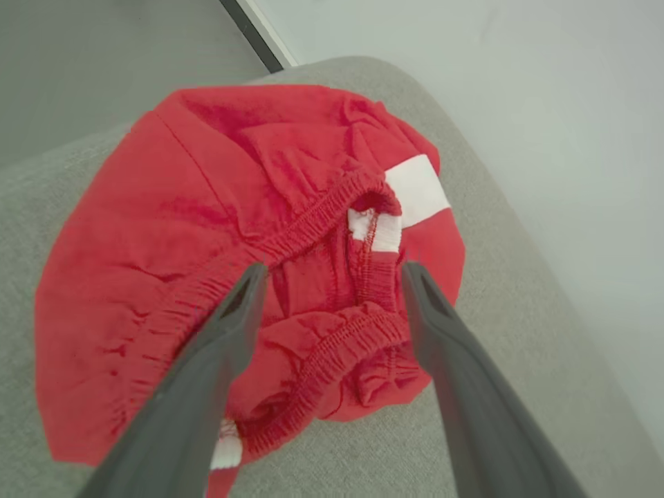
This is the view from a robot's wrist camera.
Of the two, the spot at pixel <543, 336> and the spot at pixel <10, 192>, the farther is the spot at pixel <543, 336>.
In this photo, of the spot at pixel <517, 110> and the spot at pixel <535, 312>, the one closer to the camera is the spot at pixel <535, 312>.
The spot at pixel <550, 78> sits 14 inches from the camera.
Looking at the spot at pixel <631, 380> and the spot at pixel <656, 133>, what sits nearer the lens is the spot at pixel <656, 133>.
